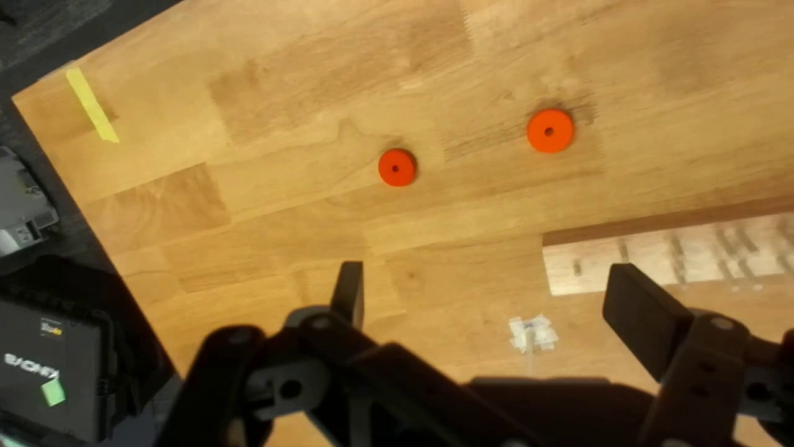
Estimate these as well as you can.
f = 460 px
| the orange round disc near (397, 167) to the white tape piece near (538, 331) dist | 22 centimetres |
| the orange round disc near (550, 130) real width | 4 centimetres |
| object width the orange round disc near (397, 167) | 4 centimetres |
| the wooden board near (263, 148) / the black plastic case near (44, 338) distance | 159 centimetres |
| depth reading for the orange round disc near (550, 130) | 39 centimetres |
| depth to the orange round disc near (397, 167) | 44 centimetres |
